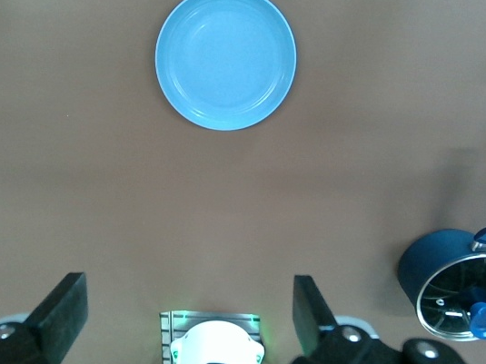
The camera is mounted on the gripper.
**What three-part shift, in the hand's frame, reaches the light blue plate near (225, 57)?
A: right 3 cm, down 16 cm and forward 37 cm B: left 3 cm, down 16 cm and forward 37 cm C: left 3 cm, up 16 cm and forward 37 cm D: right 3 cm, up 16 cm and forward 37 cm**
D

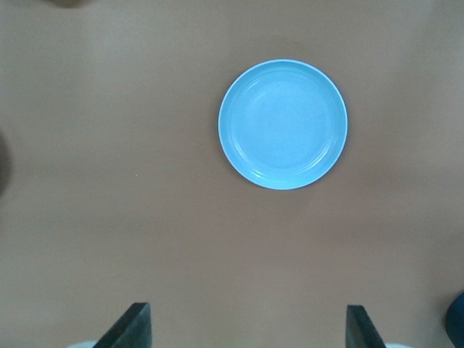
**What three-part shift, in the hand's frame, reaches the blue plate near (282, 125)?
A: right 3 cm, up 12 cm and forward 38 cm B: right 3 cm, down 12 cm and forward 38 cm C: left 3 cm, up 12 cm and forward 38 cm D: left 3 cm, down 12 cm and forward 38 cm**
A

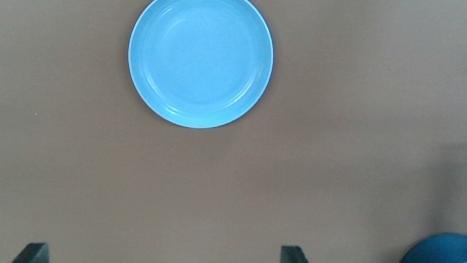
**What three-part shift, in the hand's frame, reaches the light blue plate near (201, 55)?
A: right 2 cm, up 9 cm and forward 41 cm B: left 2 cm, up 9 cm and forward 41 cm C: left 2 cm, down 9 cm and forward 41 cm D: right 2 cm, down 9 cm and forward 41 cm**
A

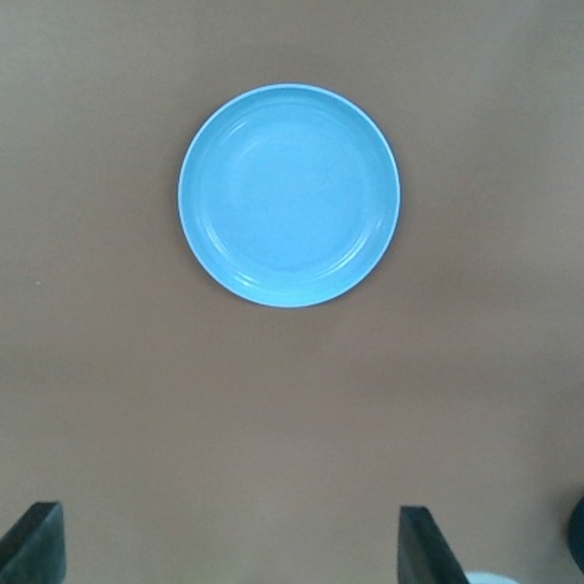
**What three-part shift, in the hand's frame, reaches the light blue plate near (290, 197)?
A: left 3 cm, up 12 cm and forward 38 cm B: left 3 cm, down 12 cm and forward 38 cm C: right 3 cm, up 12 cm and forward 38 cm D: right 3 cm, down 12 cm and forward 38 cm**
C

